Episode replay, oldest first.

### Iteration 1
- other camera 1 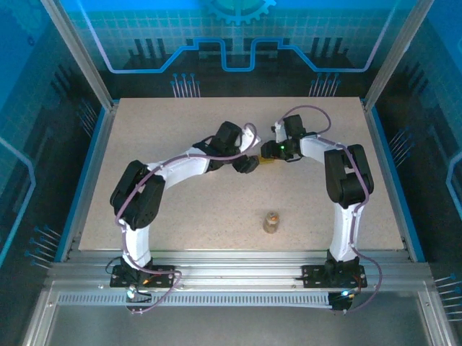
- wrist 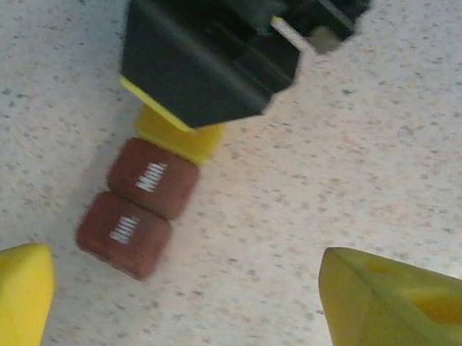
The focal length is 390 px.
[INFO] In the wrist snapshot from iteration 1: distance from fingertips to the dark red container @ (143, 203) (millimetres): 85

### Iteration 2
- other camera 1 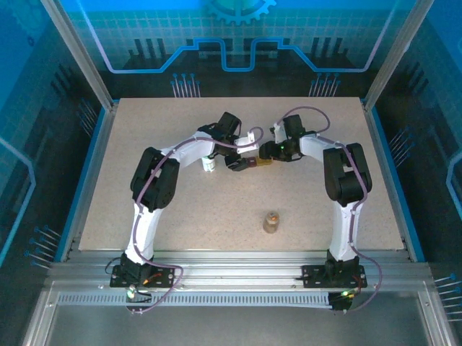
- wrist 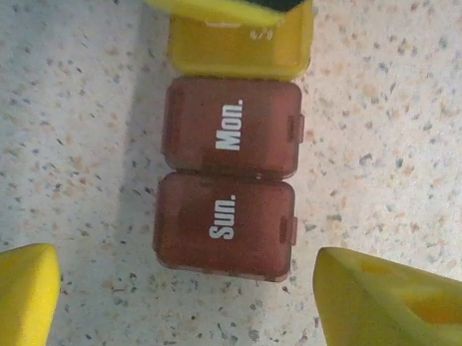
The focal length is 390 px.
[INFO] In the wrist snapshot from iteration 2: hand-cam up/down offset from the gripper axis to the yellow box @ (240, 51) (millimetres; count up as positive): 40

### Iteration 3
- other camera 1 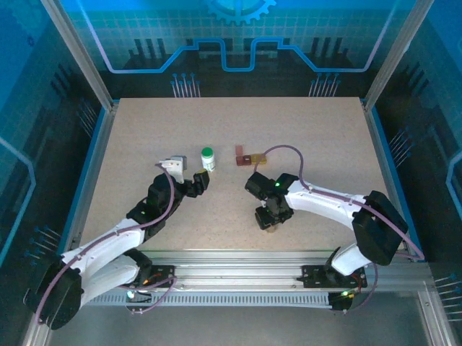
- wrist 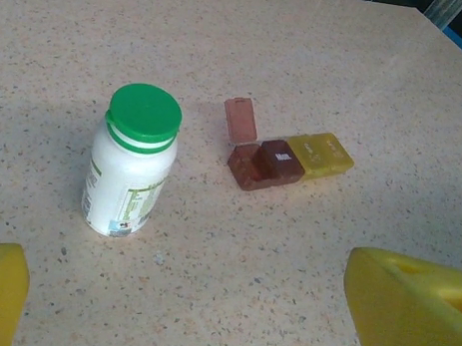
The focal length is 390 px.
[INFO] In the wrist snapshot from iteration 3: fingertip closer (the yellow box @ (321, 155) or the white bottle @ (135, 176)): white bottle
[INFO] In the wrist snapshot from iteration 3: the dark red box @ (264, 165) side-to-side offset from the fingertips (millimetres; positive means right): 67
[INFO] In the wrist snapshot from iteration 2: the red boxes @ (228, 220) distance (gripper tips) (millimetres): 24
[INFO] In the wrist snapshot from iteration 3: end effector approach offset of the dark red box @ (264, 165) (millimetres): 210
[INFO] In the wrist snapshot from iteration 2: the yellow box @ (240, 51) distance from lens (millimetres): 113
